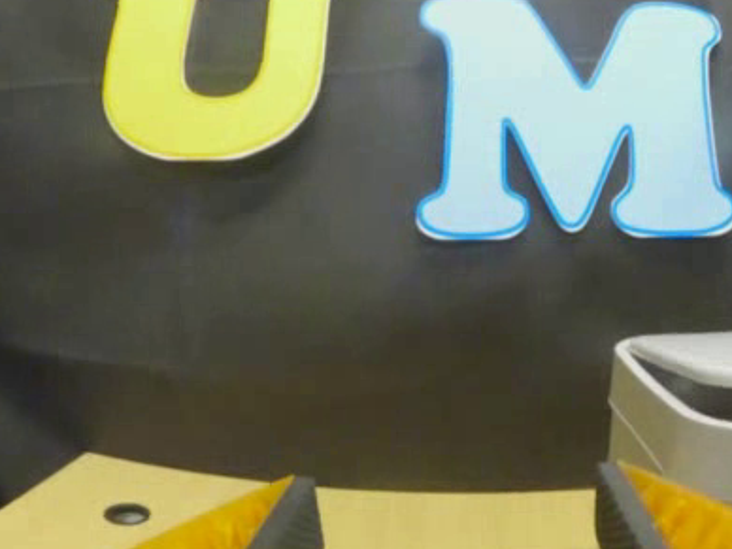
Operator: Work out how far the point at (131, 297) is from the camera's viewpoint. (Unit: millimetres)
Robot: approx. 755 mm
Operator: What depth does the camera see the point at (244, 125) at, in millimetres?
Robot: approx. 717 mm
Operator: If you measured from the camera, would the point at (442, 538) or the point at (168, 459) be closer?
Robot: the point at (442, 538)
